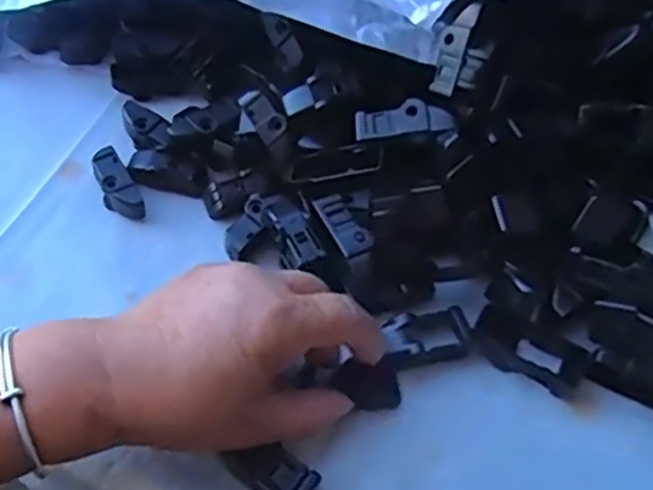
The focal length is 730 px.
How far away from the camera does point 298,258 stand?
0.369 metres

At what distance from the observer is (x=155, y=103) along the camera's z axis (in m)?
0.445

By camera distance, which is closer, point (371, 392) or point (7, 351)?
point (7, 351)

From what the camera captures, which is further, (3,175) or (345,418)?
(3,175)

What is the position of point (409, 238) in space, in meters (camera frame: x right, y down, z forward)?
(0.038, -0.003, 0.385)

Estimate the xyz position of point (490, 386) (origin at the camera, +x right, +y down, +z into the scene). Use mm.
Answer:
(74, 67, 384)

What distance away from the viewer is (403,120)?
1.297ft

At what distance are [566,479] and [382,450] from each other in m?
0.081

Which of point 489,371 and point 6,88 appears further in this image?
point 6,88

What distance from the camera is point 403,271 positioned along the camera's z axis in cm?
38.7

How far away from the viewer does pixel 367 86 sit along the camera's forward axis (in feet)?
1.341

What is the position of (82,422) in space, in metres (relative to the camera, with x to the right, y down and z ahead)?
(-0.095, 0.070, 0.275)

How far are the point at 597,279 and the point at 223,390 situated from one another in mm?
197

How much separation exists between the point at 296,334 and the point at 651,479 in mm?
181

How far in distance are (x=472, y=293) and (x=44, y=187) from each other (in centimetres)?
24.0

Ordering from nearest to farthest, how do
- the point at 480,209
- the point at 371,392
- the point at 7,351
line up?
the point at 7,351 < the point at 371,392 < the point at 480,209

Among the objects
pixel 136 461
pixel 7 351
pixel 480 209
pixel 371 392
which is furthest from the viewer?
pixel 480 209

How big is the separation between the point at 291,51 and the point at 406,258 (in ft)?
0.457

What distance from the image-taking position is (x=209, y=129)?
1.318ft

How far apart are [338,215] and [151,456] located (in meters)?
0.148

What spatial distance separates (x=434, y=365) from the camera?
0.382 m

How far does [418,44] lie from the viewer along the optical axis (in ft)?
1.350

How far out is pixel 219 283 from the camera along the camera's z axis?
0.311 m
